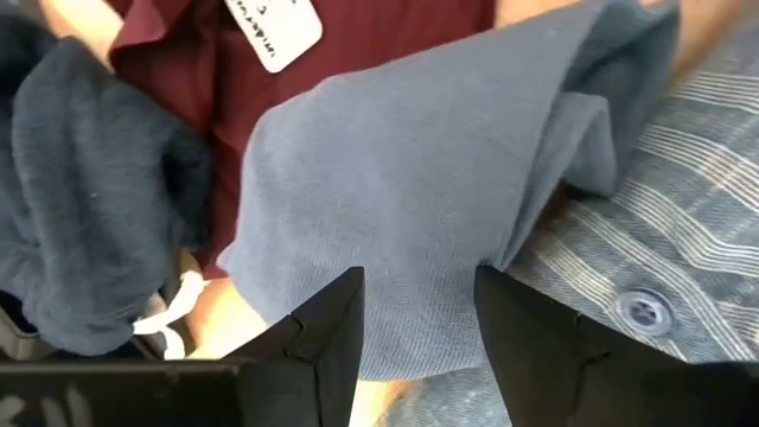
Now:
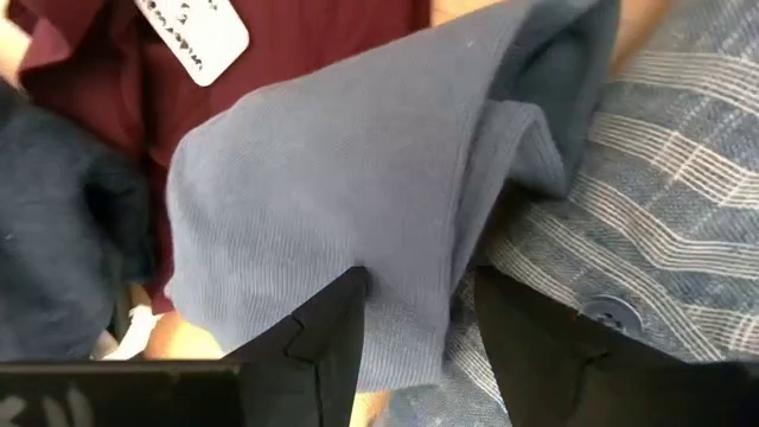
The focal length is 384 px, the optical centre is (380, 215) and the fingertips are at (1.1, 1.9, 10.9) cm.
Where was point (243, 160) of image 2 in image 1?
[316, 141]
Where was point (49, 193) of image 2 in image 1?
[133, 160]
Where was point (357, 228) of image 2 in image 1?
[418, 210]
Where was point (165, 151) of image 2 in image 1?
[229, 129]
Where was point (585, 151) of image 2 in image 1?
[632, 159]
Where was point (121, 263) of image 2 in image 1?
[182, 230]
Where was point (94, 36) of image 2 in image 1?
[183, 20]
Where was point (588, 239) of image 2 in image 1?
[631, 236]
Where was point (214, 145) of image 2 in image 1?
[289, 126]
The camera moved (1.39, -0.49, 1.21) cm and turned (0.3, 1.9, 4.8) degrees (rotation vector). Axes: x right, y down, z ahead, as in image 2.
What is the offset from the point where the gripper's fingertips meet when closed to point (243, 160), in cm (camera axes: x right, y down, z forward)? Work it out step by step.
Same point in image 1: (316, 141)
Lens distortion: small
With the camera's turn undone = (316, 141) rotated by (-0.3, -1.9, -4.8) degrees = (297, 149)
Parallax in x = 297 - 243 = 54 px
Pixels from centre = 297 - 380 = -83 px
Depth = (focal length * move right - pixels from centre * move ahead) / parallax = (384 * 1.39 - (-83) * 1.21) / 54 = (533.76 - (-100.43)) / 54 = 634.19 / 54 = 11.7 cm
Right of the camera = (x - centre x) * depth / focal length = (243 - 380) * 11.7 / 384 = -4.2 cm
Down from the camera = (y - centre y) * depth / focal length = (160 - 215) * 11.7 / 384 = -1.7 cm
Offset = (right, down, depth) - fingertips = (-4.2, -1.7, 11.7) - (1.1, 1.9, 10.9) = (-5.3, -3.6, 0.8) cm
Would closing now pinch that exact spot? no
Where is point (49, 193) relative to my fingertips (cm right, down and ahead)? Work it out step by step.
Same point in image 1: (133, 160)
Lens distortion: small
With the camera's turn undone = (133, 160) rotated by (-0.3, -1.9, -4.8) degrees = (111, 183)
Parallax in x = 111 - 49 = 62 px
Pixels from centre = 111 - 380 = -269 px
Depth = (focal length * move right - pixels from centre * move ahead) / parallax = (384 * 1.39 - (-269) * 1.21) / 62 = (533.76 - (-325.49)) / 62 = 859.25 / 62 = 13.9 cm
Right of the camera ≈ -12.2 cm
Down from the camera ≈ -0.8 cm
Offset = (right, down, depth) - fingertips = (-12.2, -0.8, 13.9) - (1.1, 1.9, 10.9) = (-13.3, -2.7, 3.0) cm
Would closing now pinch that exact spot? no
